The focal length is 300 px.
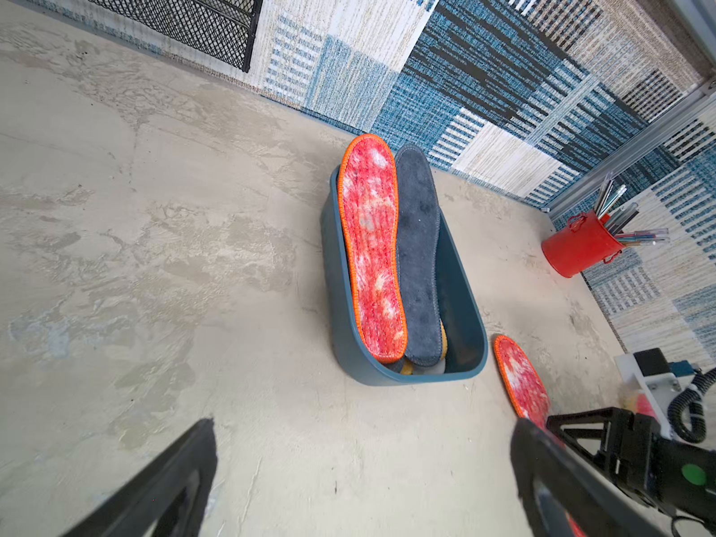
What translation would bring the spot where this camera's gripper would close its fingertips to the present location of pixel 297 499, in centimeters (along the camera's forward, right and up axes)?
(13.1, -4.7, -11.2)

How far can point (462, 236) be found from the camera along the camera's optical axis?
0.514 meters

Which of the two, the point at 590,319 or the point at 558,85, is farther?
the point at 590,319

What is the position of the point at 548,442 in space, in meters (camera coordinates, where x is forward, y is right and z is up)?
(0.074, 0.047, -0.040)

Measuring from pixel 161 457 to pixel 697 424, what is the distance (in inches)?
18.55

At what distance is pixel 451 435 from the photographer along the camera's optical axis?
12.39 inches

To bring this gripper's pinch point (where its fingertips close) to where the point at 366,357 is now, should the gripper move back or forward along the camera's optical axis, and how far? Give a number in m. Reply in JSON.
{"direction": "forward", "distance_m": 0.142}

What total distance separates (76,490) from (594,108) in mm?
853

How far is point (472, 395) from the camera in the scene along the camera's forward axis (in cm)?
35.3

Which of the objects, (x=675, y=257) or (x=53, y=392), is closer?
(x=53, y=392)

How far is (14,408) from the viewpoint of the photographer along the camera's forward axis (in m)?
0.188

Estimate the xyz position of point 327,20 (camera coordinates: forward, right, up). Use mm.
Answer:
(412, -42, 324)

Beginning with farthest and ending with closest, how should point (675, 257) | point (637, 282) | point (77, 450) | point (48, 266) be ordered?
1. point (637, 282)
2. point (675, 257)
3. point (48, 266)
4. point (77, 450)

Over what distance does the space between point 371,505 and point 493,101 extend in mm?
600

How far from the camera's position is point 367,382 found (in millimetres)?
282

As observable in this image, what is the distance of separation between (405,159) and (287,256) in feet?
0.616

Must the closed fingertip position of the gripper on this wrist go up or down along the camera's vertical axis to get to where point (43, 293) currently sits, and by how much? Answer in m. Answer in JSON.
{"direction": "up", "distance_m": 0.032}

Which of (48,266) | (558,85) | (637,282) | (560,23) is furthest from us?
(637,282)

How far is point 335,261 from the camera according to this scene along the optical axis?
0.299 meters

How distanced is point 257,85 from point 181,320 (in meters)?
0.371

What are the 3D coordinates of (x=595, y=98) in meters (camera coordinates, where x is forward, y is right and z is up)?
(0.554, 0.456, 0.305)

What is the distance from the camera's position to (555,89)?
1.747 ft

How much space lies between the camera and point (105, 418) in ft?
0.666

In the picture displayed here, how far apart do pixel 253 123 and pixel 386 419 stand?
0.380m

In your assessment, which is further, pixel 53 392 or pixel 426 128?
pixel 426 128

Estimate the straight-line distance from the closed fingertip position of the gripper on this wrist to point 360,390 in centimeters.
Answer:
20.5

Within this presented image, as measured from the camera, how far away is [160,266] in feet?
0.868
